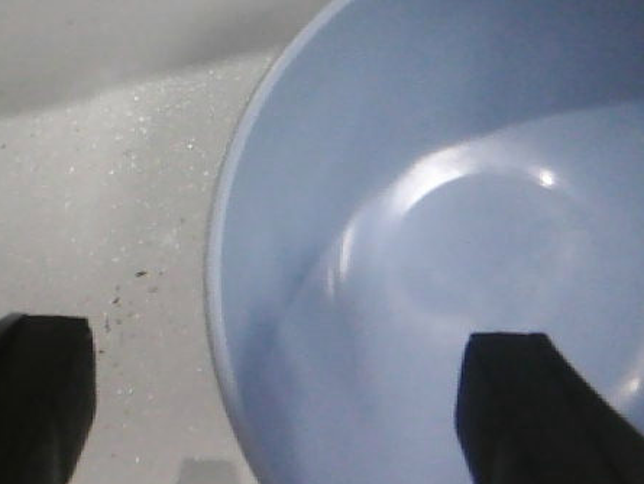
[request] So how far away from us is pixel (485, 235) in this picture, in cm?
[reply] It's about 19.2 cm away.
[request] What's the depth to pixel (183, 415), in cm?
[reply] Pixel (183, 415) sits about 18.5 cm away.
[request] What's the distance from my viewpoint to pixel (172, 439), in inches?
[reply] 7.2 in or so.
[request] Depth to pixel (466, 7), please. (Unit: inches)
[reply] 6.1 in.
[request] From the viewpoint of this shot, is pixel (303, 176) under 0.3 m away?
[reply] Yep
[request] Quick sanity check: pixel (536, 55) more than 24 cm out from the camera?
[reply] Nope
